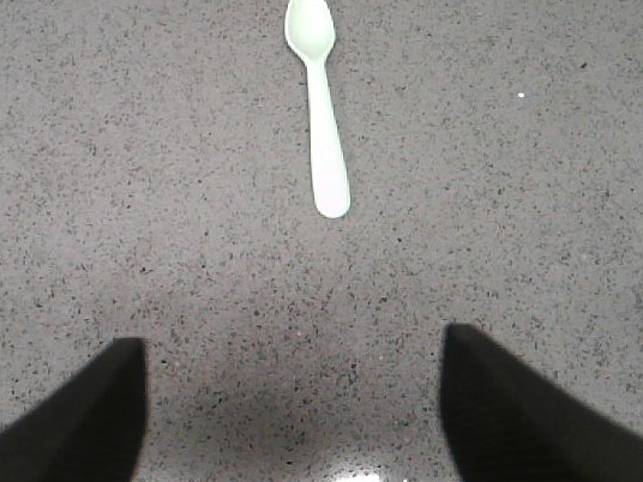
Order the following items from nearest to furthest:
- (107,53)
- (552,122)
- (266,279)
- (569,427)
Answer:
(569,427)
(266,279)
(107,53)
(552,122)

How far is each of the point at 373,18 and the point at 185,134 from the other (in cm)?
15.3

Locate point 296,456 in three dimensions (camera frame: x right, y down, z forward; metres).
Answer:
(-0.013, 0.110, 0.310)

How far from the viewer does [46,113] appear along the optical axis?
1.146ft

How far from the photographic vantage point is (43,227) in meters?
0.328

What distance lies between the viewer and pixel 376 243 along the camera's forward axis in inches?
13.84

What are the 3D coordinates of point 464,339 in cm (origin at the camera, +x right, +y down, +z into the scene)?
(2.6, 1.8, 11.3)

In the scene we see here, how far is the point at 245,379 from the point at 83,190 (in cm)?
14.3

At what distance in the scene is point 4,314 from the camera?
31.1 centimetres

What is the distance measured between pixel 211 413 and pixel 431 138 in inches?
8.30

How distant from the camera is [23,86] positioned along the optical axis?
353mm

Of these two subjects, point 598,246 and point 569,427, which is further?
point 598,246

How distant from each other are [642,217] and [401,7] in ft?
0.675

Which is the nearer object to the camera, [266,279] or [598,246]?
[266,279]

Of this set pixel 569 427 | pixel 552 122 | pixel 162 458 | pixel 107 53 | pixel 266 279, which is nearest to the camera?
pixel 569 427

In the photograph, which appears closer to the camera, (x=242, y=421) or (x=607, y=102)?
(x=242, y=421)

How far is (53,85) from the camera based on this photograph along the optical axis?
0.356 m

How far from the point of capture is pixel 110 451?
9.9 cm

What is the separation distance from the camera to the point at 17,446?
0.076m

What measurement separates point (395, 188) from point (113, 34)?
20.5cm

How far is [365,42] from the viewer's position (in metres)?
0.395

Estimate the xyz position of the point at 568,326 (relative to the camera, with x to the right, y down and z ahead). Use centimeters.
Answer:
(14.0, 4.9, 35.2)

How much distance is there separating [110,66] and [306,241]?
166mm
